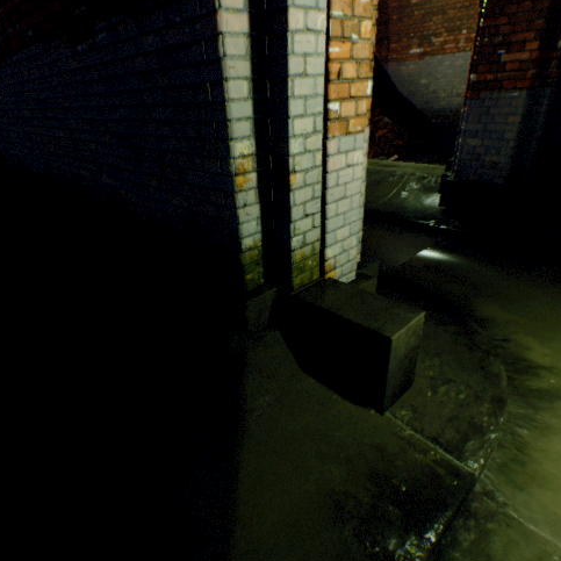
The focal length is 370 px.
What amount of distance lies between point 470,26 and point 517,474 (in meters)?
10.9

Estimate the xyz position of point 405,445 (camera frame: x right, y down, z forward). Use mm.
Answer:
(672, 890, 1995)

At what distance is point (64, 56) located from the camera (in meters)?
3.11

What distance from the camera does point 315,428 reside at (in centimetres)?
204

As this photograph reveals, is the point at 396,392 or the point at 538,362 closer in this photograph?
the point at 396,392

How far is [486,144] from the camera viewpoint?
5033 millimetres

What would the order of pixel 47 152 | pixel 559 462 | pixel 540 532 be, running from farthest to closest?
pixel 47 152, pixel 559 462, pixel 540 532

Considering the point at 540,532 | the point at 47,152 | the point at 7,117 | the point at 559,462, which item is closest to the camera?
the point at 540,532

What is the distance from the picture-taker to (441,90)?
10.5 metres

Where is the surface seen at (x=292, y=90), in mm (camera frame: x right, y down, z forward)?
(55, -944, 1890)

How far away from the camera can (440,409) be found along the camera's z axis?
2.22 metres

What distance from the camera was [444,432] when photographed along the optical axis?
6.79 ft

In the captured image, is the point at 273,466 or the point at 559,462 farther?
the point at 559,462

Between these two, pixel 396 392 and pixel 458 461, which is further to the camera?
pixel 396 392

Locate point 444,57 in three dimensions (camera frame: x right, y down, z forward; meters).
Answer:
(4.27, -5.82, 10.15)

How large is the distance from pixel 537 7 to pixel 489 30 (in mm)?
471

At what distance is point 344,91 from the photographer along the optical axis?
2.11 meters

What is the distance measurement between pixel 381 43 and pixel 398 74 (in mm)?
1029

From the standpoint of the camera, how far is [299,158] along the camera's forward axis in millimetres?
2075

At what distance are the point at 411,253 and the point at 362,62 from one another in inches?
113

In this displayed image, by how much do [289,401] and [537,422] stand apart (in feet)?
4.99

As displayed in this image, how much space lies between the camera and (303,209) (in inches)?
87.9

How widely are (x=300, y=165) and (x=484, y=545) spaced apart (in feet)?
6.74
